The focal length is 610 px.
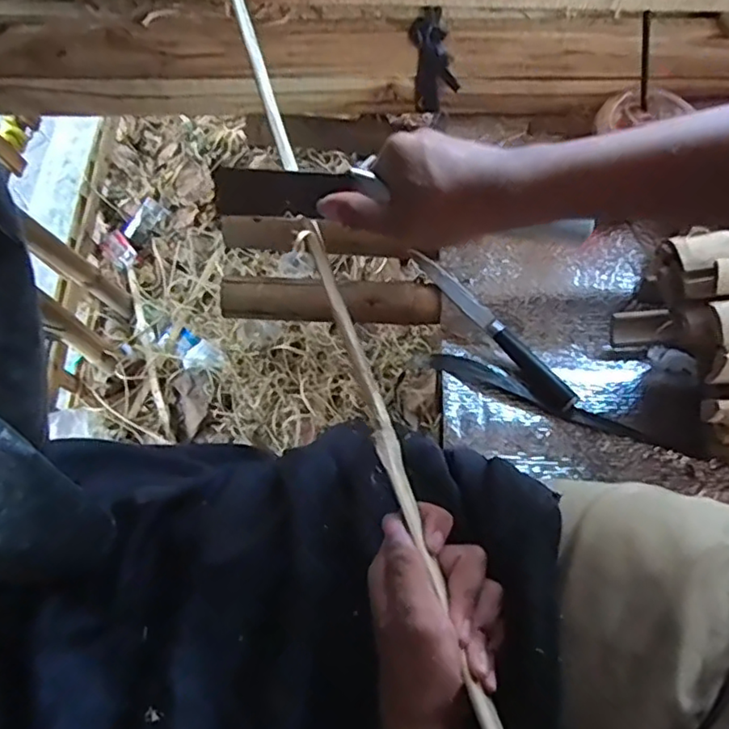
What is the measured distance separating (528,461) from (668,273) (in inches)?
7.89

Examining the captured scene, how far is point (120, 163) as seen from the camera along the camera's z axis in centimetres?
127.8

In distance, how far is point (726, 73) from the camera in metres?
0.63

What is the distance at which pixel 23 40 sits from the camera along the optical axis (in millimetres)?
598

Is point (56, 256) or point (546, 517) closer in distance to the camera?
point (546, 517)

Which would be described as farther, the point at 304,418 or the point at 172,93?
the point at 304,418

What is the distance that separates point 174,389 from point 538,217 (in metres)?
0.87

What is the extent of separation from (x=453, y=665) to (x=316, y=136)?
604 mm

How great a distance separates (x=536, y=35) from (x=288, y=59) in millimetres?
248

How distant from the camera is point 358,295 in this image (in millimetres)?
630

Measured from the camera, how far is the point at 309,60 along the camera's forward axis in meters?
0.62

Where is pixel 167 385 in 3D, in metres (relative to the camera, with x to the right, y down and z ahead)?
(-0.363, 0.039, 1.119)

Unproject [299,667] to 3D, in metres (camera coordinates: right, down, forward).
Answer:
(-0.043, 0.201, 0.401)

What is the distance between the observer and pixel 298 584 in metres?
0.44

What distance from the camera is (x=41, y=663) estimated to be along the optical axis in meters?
0.46

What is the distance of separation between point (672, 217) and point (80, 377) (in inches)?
44.07

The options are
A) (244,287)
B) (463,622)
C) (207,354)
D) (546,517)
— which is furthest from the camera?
(207,354)

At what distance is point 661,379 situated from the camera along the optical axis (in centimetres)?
57.4

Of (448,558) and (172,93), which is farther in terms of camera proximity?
(172,93)

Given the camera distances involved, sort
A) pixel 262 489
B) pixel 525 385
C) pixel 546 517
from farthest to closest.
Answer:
pixel 525 385, pixel 262 489, pixel 546 517

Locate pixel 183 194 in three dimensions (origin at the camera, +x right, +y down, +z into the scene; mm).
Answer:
(-369, -347, 1239)

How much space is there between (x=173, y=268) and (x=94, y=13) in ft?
2.01

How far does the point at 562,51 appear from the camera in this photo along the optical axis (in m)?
0.62
